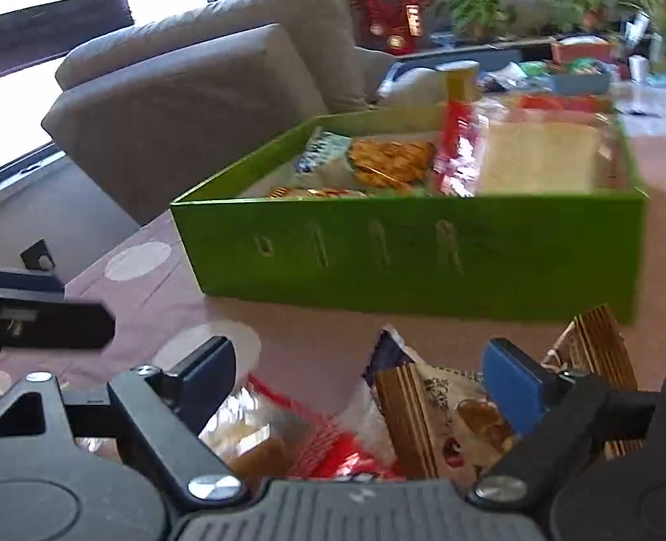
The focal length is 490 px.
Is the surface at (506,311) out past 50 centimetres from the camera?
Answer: no
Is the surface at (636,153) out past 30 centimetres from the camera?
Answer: yes
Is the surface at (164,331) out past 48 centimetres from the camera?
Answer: no
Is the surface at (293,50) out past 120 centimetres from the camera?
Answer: no
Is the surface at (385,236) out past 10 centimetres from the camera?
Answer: yes
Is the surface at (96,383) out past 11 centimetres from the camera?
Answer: yes
